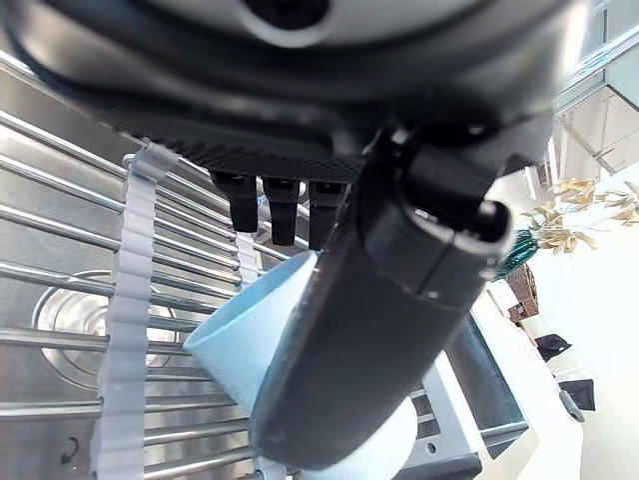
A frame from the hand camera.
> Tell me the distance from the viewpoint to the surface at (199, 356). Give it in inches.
4.9
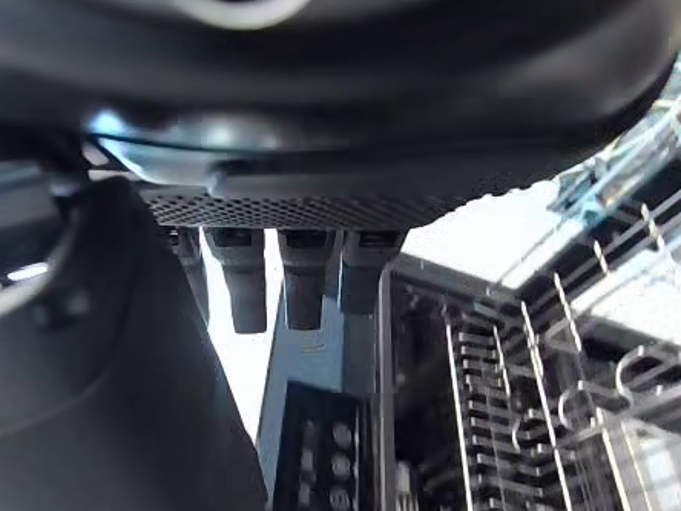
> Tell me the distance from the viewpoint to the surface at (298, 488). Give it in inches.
12.6
